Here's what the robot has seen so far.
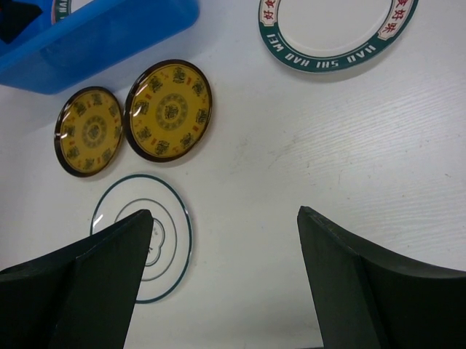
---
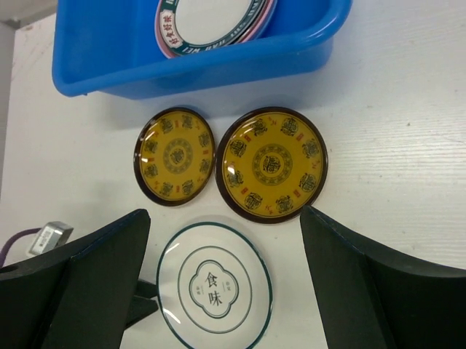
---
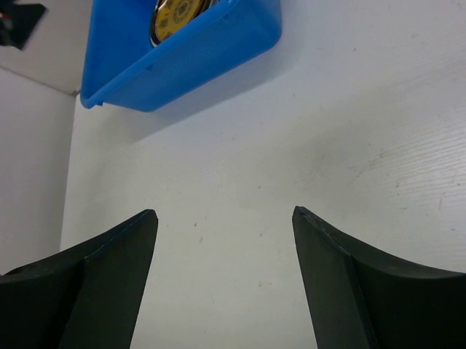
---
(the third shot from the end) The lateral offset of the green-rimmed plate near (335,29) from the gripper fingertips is 0.130 m to the right.
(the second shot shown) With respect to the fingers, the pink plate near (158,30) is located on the left.
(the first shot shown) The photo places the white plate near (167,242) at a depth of 0.404 m.
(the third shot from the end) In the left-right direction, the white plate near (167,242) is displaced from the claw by 0.089 m to the left.
